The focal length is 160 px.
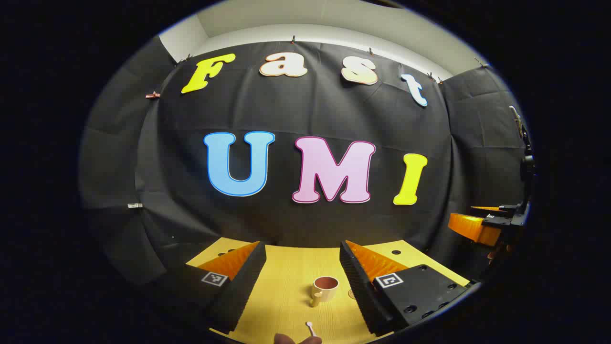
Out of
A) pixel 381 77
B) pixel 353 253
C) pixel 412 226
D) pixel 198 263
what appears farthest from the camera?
pixel 412 226

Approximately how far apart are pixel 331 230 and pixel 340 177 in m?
0.293

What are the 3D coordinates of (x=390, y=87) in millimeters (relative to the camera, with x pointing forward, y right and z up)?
(554, 433, 508)

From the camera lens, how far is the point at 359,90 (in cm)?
57.1

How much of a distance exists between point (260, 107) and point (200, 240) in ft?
2.776

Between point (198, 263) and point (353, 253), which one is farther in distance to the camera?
point (198, 263)

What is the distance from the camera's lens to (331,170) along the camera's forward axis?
0.608 meters

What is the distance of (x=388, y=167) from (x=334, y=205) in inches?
12.32

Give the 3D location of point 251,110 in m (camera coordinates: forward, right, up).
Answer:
(0.567, -0.226, 0.319)

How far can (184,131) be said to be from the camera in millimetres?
552

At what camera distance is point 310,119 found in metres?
0.580

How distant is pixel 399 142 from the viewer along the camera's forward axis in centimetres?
59.4

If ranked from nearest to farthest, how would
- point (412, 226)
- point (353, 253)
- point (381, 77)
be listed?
point (353, 253) → point (381, 77) → point (412, 226)

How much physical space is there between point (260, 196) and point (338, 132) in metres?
0.442

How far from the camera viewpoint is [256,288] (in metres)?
0.369

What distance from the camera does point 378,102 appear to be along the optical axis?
22.40 inches

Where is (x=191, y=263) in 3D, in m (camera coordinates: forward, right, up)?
(0.405, -0.474, -0.413)

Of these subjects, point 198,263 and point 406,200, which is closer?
point 198,263

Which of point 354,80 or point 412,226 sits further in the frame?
point 412,226

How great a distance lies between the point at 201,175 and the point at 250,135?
0.317m

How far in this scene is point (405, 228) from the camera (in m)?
0.685

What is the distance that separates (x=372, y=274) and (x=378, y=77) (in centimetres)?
86.2

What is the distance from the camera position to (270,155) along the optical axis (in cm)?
59.3
